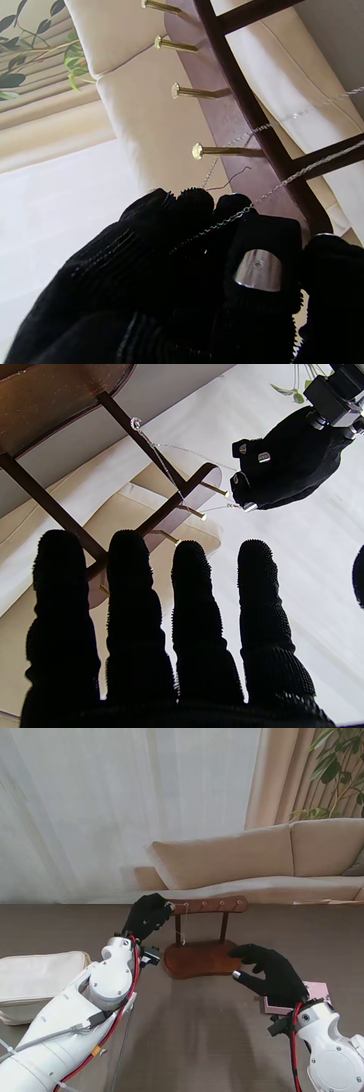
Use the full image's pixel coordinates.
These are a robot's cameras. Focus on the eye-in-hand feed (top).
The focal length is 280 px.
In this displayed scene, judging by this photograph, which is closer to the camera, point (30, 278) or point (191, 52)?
point (191, 52)

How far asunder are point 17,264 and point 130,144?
20.6cm

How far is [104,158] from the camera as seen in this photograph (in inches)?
14.72

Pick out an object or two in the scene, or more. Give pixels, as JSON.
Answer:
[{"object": "thin silver necklace", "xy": [346, 93]}]

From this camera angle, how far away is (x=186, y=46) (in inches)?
7.94

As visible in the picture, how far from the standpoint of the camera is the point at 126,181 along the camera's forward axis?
362 millimetres

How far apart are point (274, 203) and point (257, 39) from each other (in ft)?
1.201

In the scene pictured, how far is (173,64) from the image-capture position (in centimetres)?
44.1

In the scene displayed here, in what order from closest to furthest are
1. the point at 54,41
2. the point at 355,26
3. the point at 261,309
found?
the point at 261,309, the point at 355,26, the point at 54,41

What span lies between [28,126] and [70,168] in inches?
3.99

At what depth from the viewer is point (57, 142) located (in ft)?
1.263

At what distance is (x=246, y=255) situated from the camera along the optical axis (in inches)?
2.89

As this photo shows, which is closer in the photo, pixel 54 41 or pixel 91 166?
pixel 91 166

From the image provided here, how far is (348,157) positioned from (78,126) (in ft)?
1.143

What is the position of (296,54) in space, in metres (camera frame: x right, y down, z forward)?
(0.161, -0.180, 0.400)

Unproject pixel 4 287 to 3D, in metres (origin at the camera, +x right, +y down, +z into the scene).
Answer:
(-0.213, 0.127, 0.322)

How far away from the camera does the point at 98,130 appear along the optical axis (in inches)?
15.43

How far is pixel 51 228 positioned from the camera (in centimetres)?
34.4
